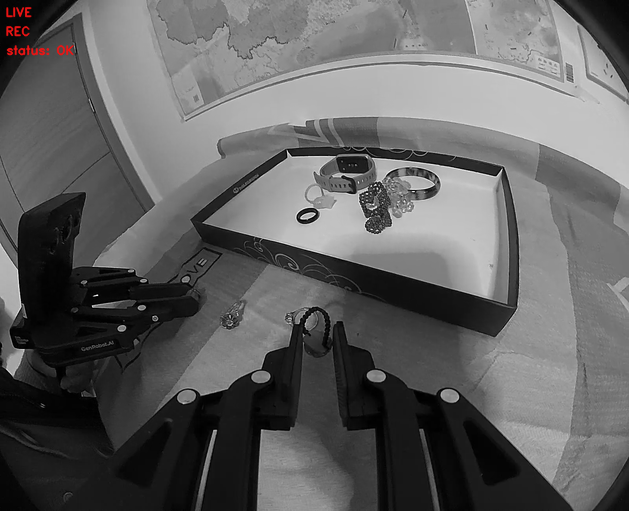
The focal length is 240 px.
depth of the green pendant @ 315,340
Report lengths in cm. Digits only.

12.7

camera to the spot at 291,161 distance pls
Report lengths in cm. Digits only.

33.6

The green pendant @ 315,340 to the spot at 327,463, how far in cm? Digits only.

6.9

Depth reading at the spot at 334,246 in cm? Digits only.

20.0

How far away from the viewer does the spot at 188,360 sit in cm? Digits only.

15.7

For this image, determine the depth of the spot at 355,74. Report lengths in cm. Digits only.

28.4

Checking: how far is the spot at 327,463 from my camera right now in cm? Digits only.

9.4

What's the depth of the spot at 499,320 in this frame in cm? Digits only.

10.1

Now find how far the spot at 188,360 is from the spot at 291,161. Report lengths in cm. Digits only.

30.1

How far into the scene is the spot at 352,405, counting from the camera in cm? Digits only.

6.9

